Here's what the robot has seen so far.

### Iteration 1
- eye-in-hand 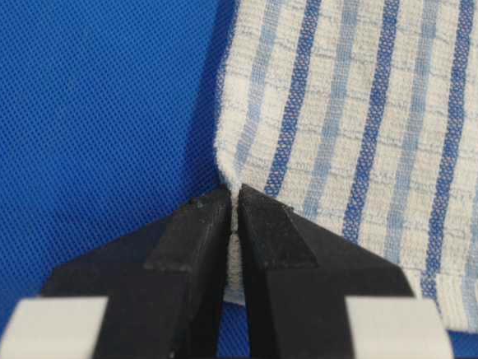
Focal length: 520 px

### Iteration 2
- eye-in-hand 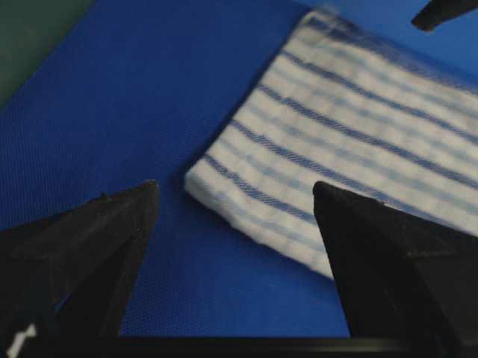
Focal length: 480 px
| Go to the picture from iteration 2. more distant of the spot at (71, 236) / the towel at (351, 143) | towel at (351, 143) |
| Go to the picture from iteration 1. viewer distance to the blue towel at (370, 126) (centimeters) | 17.0 |
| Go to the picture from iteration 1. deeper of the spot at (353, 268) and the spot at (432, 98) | spot at (432, 98) |
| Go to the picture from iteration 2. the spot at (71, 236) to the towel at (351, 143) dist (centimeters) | 17.0 |
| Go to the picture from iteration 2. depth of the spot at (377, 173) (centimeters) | 23.6 |
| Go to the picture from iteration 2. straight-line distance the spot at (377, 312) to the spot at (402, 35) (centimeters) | 19.7 |
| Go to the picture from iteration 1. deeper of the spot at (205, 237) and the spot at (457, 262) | spot at (457, 262) |
